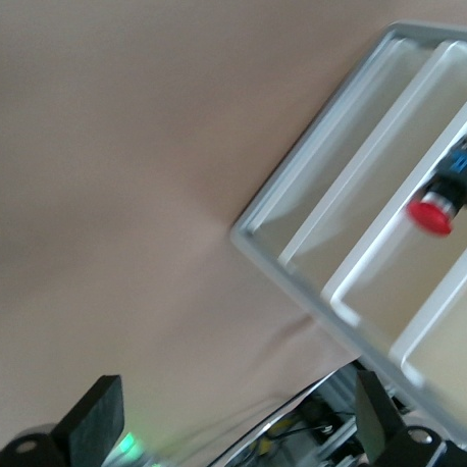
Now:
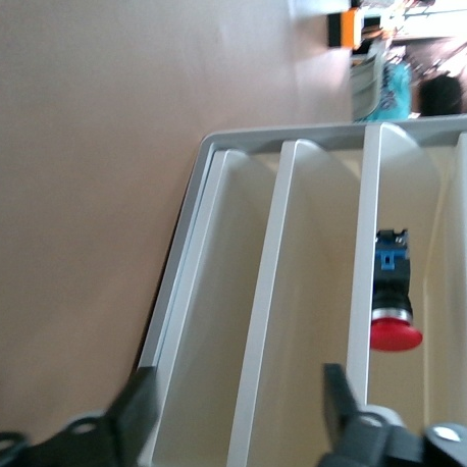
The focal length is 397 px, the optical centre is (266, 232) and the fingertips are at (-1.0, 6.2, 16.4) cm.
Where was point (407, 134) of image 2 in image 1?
out of view
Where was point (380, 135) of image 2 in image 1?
out of view
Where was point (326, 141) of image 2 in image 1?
out of view
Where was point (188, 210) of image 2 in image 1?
[345, 84]
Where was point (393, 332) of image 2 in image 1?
[428, 216]
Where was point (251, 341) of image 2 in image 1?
[334, 185]
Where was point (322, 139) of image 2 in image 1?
out of view
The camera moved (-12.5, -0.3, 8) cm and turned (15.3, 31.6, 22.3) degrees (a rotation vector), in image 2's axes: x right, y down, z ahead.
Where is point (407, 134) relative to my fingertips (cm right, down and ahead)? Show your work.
Match in image 1: out of view, so can't triangulate
Estimated depth ≈ 31.3 cm
Right of the camera ≈ 11.2 cm
Down from the camera ≈ -7.9 cm
From the fingertips = (right, down, depth) − fingertips = (11.2, -7.9, 31.3) − (-1.0, 6.2, 16.4) = (12.2, -14.1, 14.9) cm
If I closed now, would that point be between the fingertips? no
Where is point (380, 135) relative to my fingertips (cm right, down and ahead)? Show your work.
Match in image 1: out of view, so can't triangulate
Estimated depth ≈ 29.4 cm
Right of the camera = (x − centre x) × depth / focal length = (380 − 266) × 29.4 / 397 = 8.4 cm
Down from the camera = (y − centre y) × depth / focal length = (135 − 232) × 29.4 / 397 = -7.2 cm
From the fingertips = (right, down, depth) − fingertips = (8.4, -7.2, 29.4) − (-1.0, 6.2, 16.4) = (9.4, -13.4, 13.0) cm
If I closed now, would that point be between the fingertips? no
